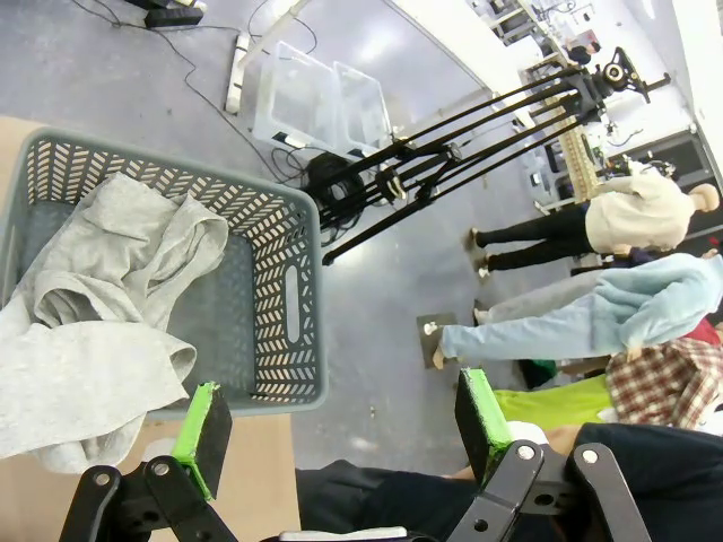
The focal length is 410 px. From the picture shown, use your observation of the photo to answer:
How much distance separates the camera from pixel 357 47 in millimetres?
2499

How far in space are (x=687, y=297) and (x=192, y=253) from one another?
1.557 metres

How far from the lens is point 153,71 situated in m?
1.377

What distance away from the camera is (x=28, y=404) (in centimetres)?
18.2

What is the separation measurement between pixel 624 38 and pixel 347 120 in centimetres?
442.5

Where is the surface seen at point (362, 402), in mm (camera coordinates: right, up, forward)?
(-1, -544, 1758)

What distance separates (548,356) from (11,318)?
1872 mm

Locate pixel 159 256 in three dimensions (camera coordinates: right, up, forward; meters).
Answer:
(-0.192, 0.021, 0.358)

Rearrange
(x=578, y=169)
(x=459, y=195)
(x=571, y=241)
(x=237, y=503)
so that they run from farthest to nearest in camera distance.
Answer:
(x=578, y=169), (x=459, y=195), (x=571, y=241), (x=237, y=503)

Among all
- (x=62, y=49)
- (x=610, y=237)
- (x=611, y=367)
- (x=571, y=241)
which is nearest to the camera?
(x=62, y=49)

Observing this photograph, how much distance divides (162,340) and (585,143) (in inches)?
173.91

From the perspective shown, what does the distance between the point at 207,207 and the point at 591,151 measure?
171.76 inches

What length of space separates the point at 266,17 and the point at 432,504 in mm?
2327

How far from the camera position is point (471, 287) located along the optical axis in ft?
8.760

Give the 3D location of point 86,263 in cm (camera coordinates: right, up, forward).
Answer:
(-26.3, 1.5, 33.1)

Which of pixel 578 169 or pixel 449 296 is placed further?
pixel 578 169

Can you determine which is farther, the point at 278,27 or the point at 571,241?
the point at 571,241

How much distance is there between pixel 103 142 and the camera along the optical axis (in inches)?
11.22

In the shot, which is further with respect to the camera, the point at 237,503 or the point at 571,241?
the point at 571,241

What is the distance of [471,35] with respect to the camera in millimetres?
1451

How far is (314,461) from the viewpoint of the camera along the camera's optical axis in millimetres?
1504

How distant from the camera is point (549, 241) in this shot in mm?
2481

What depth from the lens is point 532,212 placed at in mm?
3930
